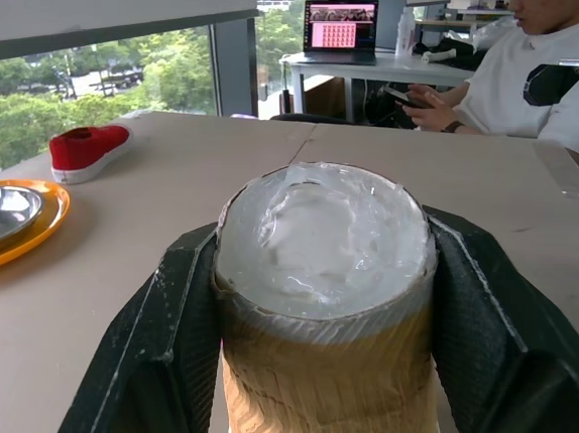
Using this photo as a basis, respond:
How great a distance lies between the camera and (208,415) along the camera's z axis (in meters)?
0.076

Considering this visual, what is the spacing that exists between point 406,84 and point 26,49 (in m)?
0.895

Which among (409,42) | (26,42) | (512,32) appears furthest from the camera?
(409,42)

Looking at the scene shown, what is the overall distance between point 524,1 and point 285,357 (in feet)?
3.354

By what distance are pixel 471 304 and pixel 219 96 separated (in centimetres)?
120.0

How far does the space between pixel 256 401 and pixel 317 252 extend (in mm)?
34

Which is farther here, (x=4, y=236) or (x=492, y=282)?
(x=4, y=236)

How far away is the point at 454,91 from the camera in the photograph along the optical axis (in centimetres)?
97.6

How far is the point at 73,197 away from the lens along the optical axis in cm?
46.9

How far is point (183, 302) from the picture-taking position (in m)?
0.065

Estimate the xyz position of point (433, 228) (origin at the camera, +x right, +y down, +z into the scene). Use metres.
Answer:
(0.030, 0.002, 0.083)

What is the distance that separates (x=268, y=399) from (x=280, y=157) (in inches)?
20.02

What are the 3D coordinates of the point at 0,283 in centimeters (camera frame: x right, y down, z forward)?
(-24.8, 5.8, 33.2)

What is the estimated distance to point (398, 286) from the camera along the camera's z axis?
7.1cm

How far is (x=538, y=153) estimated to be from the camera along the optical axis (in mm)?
608

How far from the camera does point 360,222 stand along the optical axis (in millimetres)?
88

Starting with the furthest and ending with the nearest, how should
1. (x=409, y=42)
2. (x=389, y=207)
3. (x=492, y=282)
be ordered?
1. (x=409, y=42)
2. (x=389, y=207)
3. (x=492, y=282)

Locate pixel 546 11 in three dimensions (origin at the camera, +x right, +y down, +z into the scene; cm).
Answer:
(53.5, -42.9, 82.2)

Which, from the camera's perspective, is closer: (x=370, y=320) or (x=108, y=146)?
(x=370, y=320)

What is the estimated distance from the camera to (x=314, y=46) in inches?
47.95

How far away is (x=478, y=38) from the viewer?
1.091 meters

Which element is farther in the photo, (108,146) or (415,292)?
(108,146)

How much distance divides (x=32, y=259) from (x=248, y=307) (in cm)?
37.1
